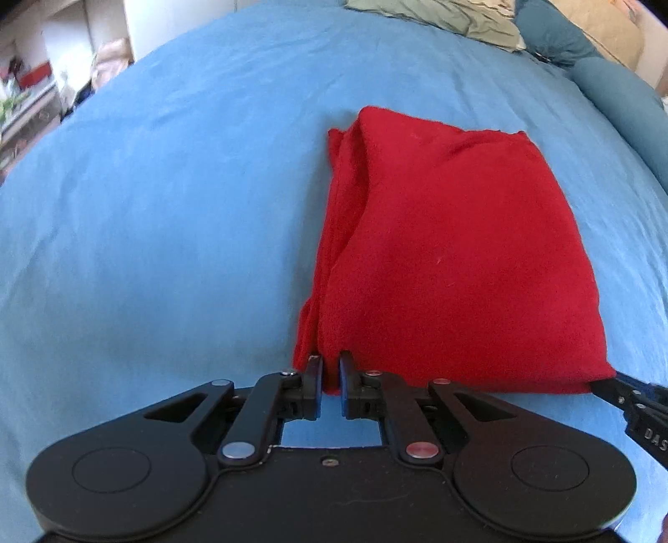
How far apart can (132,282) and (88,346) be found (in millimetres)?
52

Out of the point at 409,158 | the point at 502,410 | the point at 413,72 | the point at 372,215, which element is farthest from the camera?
the point at 413,72

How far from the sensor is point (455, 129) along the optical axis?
27.1cm

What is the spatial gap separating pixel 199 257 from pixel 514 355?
0.669 feet

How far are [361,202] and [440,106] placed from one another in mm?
249

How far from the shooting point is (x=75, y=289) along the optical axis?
0.16 m

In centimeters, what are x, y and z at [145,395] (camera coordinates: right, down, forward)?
(-10.3, 5.9, 13.9)

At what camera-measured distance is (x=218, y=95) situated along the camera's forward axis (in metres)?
0.29

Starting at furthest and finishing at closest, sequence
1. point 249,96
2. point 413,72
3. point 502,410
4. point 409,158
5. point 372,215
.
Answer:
point 413,72 → point 249,96 → point 409,158 → point 372,215 → point 502,410

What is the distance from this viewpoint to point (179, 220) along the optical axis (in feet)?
0.65

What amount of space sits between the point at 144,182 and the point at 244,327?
0.528 ft

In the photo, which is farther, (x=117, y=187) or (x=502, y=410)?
(x=117, y=187)

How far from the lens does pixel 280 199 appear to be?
215 millimetres

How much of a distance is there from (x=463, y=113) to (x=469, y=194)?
0.664ft

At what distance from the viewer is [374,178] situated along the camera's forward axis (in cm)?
20.6

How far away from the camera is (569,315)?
0.16 m

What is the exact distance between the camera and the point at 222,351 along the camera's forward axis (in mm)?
159

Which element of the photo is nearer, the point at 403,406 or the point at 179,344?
the point at 403,406

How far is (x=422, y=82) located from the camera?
0.37 m

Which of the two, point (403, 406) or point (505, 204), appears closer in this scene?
point (403, 406)

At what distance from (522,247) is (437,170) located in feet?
0.30

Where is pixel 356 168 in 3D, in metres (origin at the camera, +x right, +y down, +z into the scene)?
(0.017, -0.089, 0.217)

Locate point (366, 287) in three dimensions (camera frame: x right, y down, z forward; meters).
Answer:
(0.018, 0.000, 0.167)
